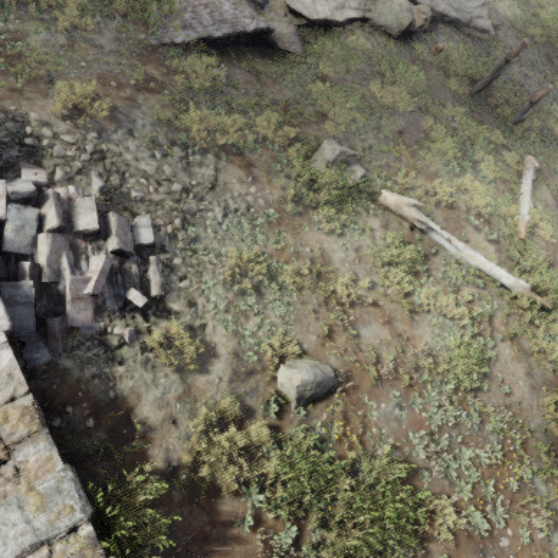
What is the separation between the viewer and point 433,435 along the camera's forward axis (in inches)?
330

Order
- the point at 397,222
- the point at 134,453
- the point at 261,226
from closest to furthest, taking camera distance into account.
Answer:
the point at 134,453 → the point at 261,226 → the point at 397,222

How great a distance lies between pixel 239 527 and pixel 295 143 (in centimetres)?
807

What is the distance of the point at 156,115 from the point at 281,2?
21.9 ft

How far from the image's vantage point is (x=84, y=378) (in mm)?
6928

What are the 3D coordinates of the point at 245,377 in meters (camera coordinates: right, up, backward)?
(-0.51, -1.63, -8.02)

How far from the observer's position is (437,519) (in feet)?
25.0

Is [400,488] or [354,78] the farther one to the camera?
[354,78]

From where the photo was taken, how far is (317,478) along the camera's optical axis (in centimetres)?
747

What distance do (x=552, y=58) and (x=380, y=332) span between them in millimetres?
18987

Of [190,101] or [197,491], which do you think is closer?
[197,491]

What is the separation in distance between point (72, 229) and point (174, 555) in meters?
4.82

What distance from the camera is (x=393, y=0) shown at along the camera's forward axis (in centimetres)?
1427

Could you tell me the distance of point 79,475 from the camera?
6.40m

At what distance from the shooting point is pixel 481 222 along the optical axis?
1104 cm

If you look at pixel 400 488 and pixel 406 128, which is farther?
pixel 406 128

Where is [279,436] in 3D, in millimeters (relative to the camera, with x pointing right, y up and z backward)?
(67, -2506, -7646)

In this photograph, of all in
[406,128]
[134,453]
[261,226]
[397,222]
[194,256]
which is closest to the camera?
[134,453]

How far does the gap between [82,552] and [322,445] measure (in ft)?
12.0

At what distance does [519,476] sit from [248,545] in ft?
16.9

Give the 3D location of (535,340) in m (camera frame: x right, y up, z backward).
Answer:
(5.86, -1.39, -9.85)

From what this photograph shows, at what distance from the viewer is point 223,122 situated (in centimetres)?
1038

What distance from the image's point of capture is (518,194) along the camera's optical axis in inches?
493
